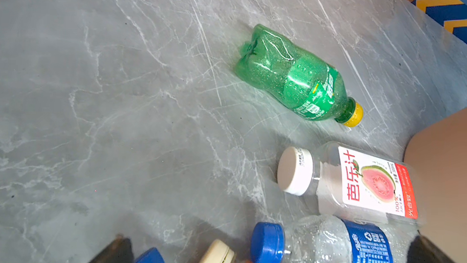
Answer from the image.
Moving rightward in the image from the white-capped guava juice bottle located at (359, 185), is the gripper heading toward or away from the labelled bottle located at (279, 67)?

away from

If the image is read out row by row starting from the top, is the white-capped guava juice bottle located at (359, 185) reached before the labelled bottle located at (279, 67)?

no

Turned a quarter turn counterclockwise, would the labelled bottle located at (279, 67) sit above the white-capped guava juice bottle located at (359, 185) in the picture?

no

